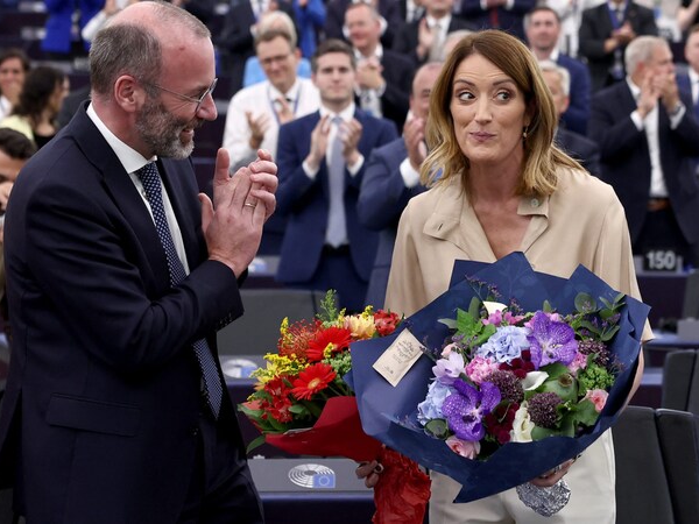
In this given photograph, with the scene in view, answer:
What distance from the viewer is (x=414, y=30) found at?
12702mm

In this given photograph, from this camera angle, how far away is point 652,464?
392 centimetres

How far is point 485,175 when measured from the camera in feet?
11.1

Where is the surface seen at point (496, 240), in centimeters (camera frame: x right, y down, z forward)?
(32, -5, 334)

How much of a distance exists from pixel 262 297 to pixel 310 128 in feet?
5.53

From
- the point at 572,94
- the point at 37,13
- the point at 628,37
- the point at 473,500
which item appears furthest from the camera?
the point at 37,13

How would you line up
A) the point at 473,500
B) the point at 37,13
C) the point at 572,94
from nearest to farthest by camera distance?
the point at 473,500 < the point at 572,94 < the point at 37,13

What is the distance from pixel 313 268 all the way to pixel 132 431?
4.56 metres

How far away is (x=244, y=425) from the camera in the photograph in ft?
16.8

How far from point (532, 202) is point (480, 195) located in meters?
0.15

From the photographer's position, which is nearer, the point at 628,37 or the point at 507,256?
the point at 507,256

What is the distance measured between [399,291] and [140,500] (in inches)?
28.2

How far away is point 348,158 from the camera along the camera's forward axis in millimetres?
7506

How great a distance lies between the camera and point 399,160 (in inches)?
259

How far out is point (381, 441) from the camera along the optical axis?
2919 mm

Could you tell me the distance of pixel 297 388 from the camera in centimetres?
303

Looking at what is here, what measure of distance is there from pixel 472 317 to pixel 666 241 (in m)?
6.83

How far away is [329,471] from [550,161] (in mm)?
1194

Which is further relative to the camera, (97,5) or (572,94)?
(97,5)

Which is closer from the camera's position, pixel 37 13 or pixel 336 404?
pixel 336 404

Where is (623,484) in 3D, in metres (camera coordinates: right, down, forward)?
(0.70, 0.57, 3.93)

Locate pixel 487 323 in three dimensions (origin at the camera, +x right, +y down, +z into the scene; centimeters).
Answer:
(26, 11, 288)

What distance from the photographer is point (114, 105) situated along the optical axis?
3153 mm
